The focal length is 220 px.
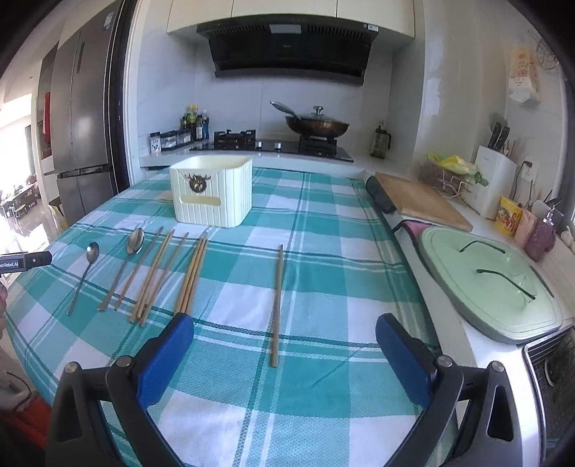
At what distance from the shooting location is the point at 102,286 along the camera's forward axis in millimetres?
270

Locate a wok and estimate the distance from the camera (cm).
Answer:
[316,125], 86.8 cm

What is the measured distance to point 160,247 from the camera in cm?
36.7

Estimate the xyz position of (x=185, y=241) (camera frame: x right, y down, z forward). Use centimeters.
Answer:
(-18.8, -1.2, 39.4)

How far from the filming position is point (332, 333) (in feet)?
0.83

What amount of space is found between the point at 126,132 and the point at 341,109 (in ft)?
3.90

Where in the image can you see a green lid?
(492, 280)

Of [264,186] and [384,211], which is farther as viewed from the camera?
[264,186]

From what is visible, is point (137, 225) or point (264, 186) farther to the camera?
point (264, 186)

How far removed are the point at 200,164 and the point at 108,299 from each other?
1.242ft

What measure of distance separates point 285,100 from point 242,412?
144.0 cm

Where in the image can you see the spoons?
[92,253]

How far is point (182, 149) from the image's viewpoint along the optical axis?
954 millimetres

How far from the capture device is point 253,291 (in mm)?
307

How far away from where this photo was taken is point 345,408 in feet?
0.56

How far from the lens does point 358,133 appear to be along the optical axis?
118.4cm

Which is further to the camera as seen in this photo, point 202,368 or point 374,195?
point 374,195

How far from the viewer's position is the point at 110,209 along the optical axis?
497mm

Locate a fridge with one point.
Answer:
[79,119]

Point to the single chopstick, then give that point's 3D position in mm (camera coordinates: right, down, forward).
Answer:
(277,301), at (-8, 72, 292)

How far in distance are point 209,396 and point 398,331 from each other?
18.8cm

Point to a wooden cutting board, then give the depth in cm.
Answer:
(420,200), 46.9 cm

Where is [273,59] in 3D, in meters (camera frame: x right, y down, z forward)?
(-0.056, -1.049, 0.892)
